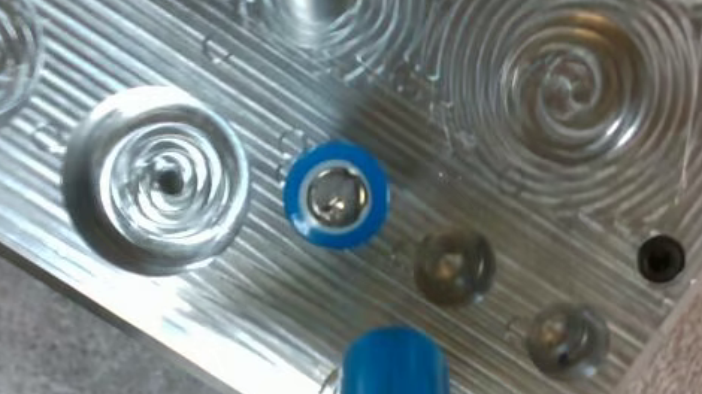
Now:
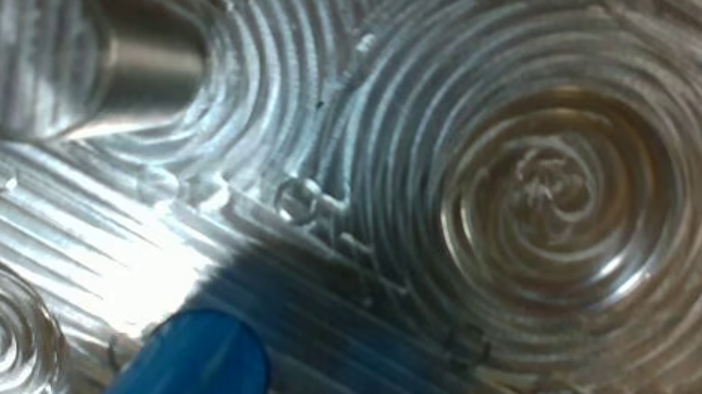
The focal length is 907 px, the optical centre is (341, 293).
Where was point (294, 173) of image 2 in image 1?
[407, 59]
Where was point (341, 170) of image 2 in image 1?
[436, 58]
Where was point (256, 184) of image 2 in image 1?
[382, 64]
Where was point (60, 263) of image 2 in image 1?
[249, 111]
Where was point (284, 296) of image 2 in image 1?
[393, 141]
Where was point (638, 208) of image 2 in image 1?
[624, 98]
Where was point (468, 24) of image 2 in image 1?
out of view
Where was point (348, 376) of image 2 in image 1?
[431, 199]
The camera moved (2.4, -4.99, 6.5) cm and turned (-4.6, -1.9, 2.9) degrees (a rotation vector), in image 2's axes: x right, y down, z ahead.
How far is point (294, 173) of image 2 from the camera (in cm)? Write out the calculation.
In image 1: (407, 59)
Lens distortion: small
With the camera's turn undone = (407, 59) rotated by (4.6, 1.9, -2.9) degrees = (425, -25)
Shift in y = -25 − 173 = -198 px
Pixels from centre = -25 − 293 = -318 px
Depth = (focal length × move down − pixels from centre × move ahead) ÷ shift = (907 × (-4.99) − (-318) × 6.5) ÷ (-198) = (-4525.93 − (-2067)) ÷ (-198) = -2458.93 ÷ (-198) = 12.4 cm
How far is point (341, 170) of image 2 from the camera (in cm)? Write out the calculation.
In image 1: (436, 58)
Lens distortion: small
With the camera's turn undone = (436, 58) rotated by (4.6, 1.9, -2.9) degrees = (455, -28)
Shift in y = -28 − 170 = -198 px
Pixels from centre = -28 − 293 = -321 px
Depth = (focal length × move down − pixels from centre × move ahead) ÷ shift = (907 × (-4.99) − (-321) × 6.5) ÷ (-198) = (-4525.93 − (-2086.5)) ÷ (-198) = -2439.43 ÷ (-198) = 12.3 cm
